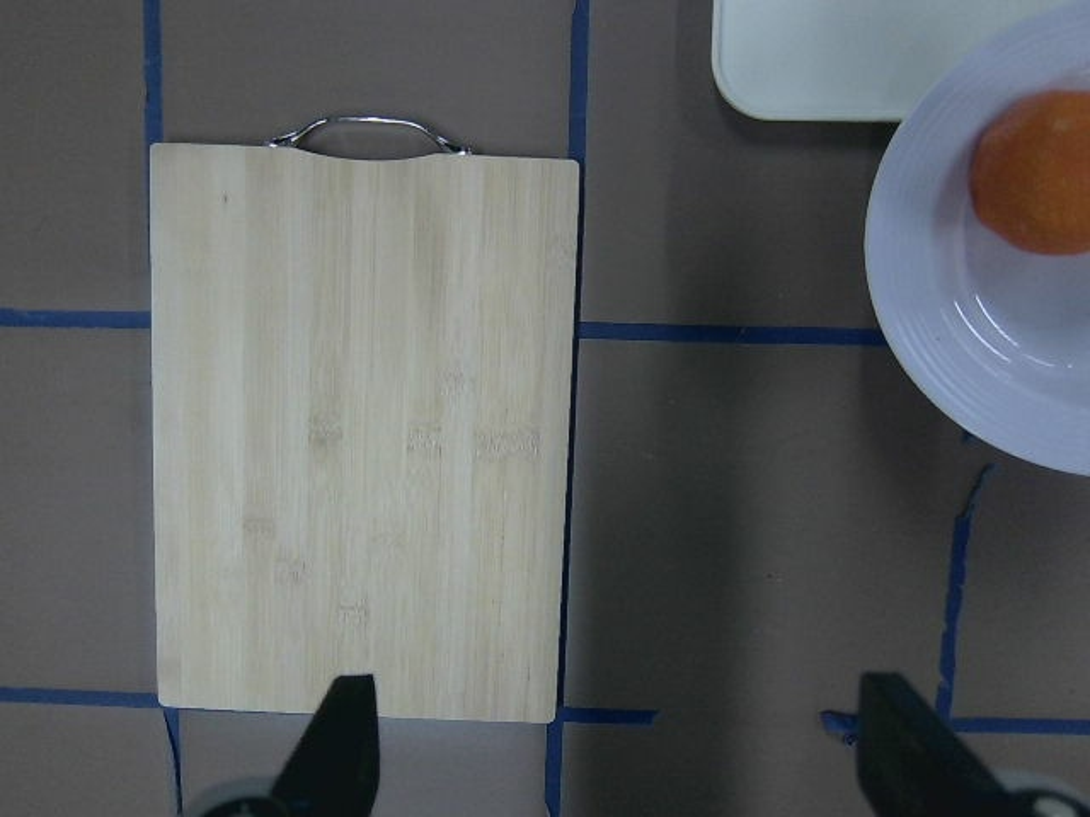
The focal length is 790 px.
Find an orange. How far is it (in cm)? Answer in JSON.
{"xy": [1031, 157], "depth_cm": 36.3}
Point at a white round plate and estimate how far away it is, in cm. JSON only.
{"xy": [985, 319], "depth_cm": 42.3}
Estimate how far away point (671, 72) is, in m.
0.437
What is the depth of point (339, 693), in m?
0.139
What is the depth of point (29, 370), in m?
0.456
